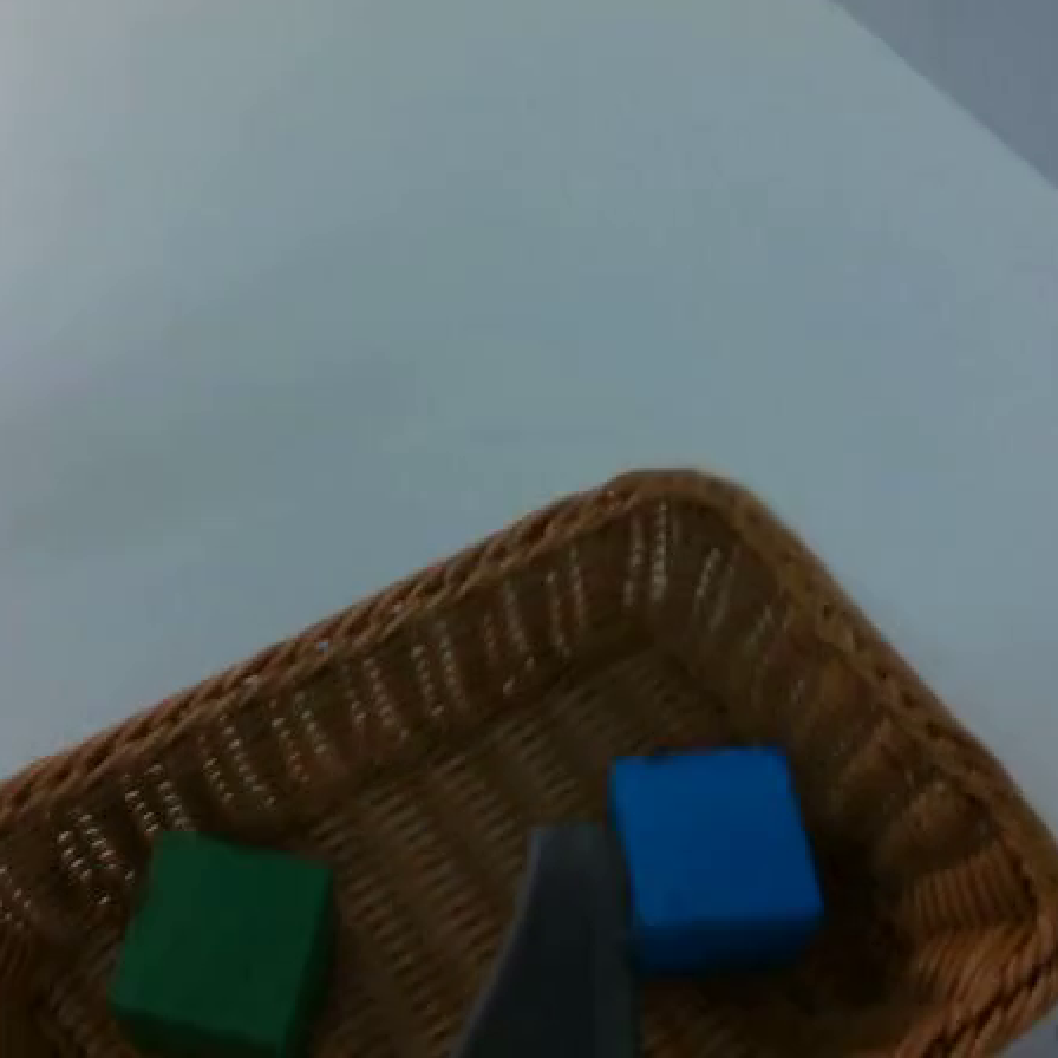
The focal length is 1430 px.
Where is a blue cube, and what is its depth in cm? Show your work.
Pixel: (726, 893)
Edge pixels: (701, 752), (733, 967)
Size in pixels = sqrt((733 - 701)^2 + (967 - 752)^2) = 217 px
Actual size: about 6.4 cm
Depth = focal length * actual size / size in pixels = 1430 * 6.4 / 217 = 42.2 cm
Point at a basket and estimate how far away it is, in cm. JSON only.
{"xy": [395, 745], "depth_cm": 46.3}
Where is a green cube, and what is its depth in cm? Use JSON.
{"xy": [225, 952], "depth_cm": 38.1}
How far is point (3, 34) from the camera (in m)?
0.667
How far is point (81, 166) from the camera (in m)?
0.623
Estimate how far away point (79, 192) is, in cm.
61.4
